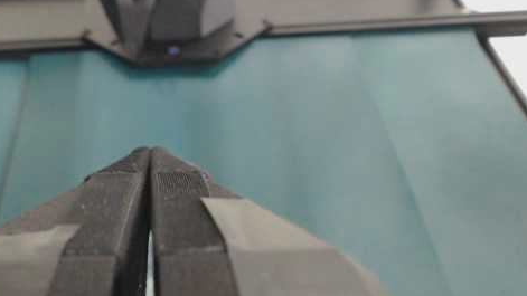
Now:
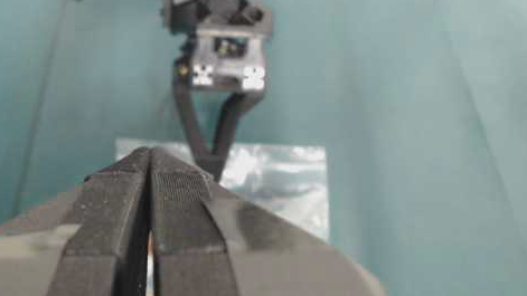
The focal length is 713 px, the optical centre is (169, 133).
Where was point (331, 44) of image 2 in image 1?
[274, 131]
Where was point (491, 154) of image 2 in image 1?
[424, 226]
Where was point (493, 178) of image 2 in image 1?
[427, 248]
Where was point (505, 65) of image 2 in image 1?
[433, 144]
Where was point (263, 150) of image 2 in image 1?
hidden
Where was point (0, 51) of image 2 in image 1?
out of view
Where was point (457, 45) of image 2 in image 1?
[389, 127]
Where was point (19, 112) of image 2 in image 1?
out of view
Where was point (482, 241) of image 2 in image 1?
out of view
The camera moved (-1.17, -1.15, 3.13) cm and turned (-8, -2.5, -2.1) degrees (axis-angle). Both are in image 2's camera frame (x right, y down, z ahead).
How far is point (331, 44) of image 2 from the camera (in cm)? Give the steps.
Match in image 1: (274, 131)
Lens distortion: small
Corrected for the turn = (274, 131) rotated by (8, 2.5, 2.1) degrees = (309, 35)
Parallax in x = 309 − 331 = -22 px
Pixels from centre = 309 − 169 = 140 px
Depth = (focal length × move right − pixels from centre × move ahead) / parallax = (713 × (-1.17) − 140 × 3.13) / (-22) = (-834.21 − 438.2) / (-22) = -1272.41 / (-22) = 57.8 cm
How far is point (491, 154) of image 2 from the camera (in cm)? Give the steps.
Match in image 1: (424, 226)
Lens distortion: small
Corrected for the turn = (424, 226) rotated by (8, 2.5, 2.1) degrees = (455, 137)
Parallax in x = 455 − 491 = -36 px
Pixels from centre = 455 − 169 = 286 px
Depth = (focal length × move right − pixels from centre × move ahead) / parallax = (713 × (-1.17) − 286 × 3.13) / (-36) = (-834.21 − 895.18) / (-36) = -1729.39 / (-36) = 48.0 cm
